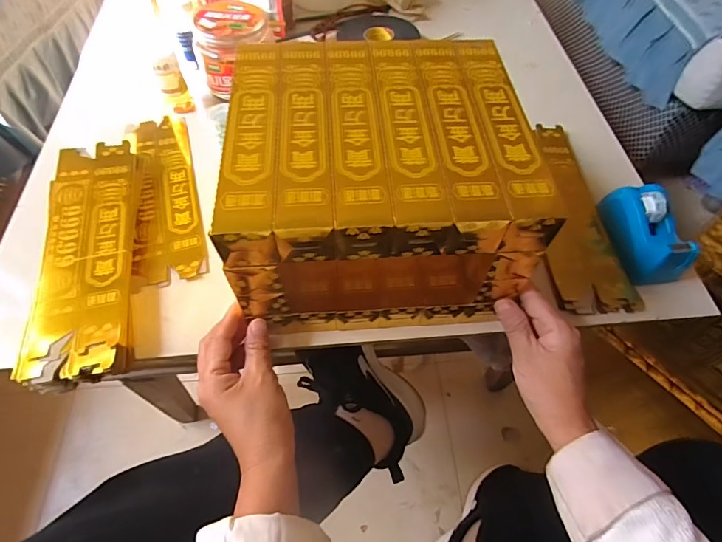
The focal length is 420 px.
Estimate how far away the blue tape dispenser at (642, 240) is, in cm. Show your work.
Opposite edges: (620, 187), (674, 281)
Actual size ~ 12.2 cm
Size in pixels = sqrt((674 - 620)**2 + (281 - 187)**2) = 108 px
Depth = focal length * actual size / size in pixels = 420 * 12.2 / 108 = 47.4 cm
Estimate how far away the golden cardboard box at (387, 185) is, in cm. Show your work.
Opposite edges: (213, 209), (566, 209)
Actual size ~ 34.5 cm
Size in pixels = 566 - 213 = 353 px
Depth = focal length * actual size / size in pixels = 420 * 34.5 / 353 = 41.0 cm
